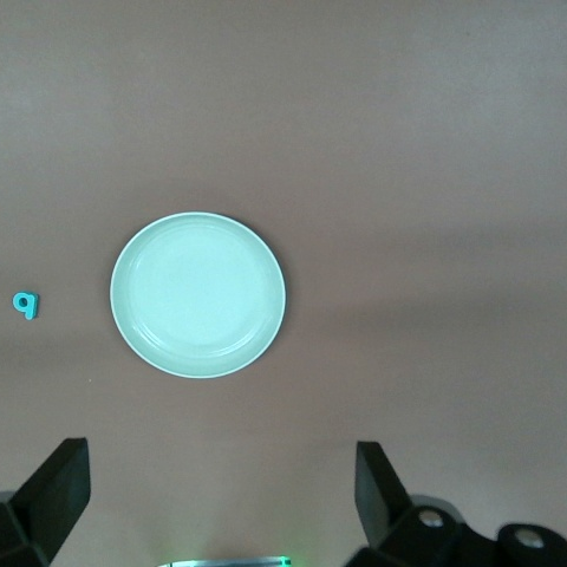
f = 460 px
The along-axis distance from the fingertips to the blue plate near (197, 288) works out to 37.9 cm.
The sideways and vertical offset from the gripper's axis to the blue plate near (197, 288) is 5.5 cm left and 1.2 cm up.
